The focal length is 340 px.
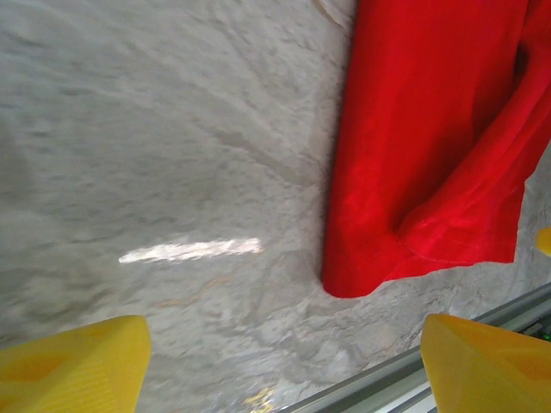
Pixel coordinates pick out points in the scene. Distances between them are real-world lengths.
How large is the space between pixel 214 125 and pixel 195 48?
0.023m

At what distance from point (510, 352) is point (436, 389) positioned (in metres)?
0.026

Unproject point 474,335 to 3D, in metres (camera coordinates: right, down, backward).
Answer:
(0.044, 0.029, -0.075)

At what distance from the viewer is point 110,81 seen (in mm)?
88

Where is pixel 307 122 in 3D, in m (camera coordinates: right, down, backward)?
(0.011, -0.032, -0.128)

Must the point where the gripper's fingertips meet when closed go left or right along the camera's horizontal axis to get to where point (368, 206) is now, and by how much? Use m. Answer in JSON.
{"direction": "right", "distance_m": 0.038}

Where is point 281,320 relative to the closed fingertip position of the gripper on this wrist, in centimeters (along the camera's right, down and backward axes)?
(-0.1, 1.5, -5.7)

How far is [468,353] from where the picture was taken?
0.234 ft

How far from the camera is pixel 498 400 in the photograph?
62 mm

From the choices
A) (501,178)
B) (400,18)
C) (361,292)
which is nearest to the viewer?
(400,18)

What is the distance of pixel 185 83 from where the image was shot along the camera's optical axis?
0.099 meters

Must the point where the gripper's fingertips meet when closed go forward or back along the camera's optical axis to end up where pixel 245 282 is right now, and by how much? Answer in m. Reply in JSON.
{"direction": "forward", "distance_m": 0.039}

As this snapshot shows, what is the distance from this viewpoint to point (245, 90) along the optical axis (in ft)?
0.361

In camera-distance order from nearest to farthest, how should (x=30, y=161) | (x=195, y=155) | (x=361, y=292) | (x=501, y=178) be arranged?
(x=30, y=161) → (x=195, y=155) → (x=361, y=292) → (x=501, y=178)

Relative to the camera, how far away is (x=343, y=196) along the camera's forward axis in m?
0.138

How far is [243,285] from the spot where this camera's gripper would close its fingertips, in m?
0.042

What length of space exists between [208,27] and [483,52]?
145 millimetres

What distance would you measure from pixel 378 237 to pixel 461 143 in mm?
73

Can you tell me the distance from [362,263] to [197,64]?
106 mm

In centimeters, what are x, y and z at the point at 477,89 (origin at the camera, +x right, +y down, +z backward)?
(10.3, -6.1, -17.4)

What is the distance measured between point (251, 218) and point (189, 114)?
0.043 metres

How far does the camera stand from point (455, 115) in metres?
0.170

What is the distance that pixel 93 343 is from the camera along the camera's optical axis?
73mm

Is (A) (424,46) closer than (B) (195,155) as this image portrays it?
No

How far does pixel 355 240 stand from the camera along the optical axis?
149 millimetres

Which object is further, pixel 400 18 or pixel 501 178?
pixel 501 178

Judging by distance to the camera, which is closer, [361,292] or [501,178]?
[361,292]
